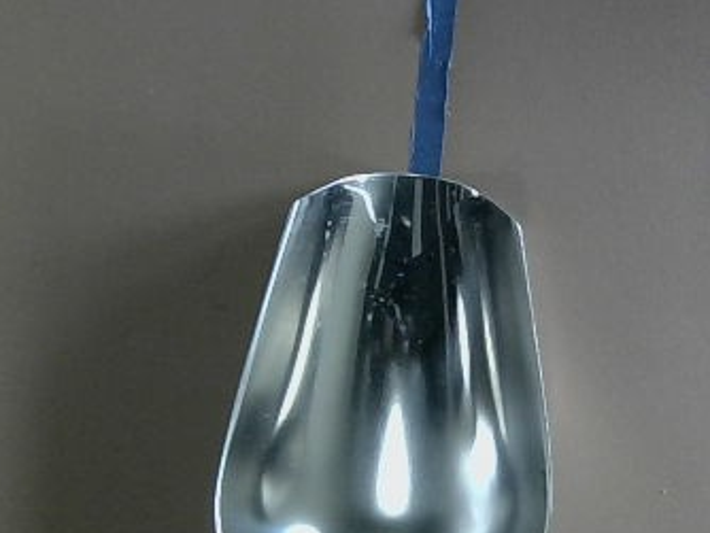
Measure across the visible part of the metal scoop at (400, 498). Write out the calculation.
Physical size: about 9.8 cm
Edge pixels: (221, 462), (544, 527)
Apparent size = sqrt((544 - 221)^2 + (527 - 462)^2) = 329 px
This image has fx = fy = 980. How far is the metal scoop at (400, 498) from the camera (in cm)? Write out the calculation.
Distance from the camera = focal length * physical size / apparent size = 980 * 9.8 / 329 = 29.2 cm
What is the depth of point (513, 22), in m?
0.314
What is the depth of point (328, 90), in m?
0.315
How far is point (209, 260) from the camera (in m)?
0.320
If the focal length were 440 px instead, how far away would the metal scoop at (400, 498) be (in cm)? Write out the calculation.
Distance from the camera = focal length * physical size / apparent size = 440 * 9.8 / 329 = 13.1 cm
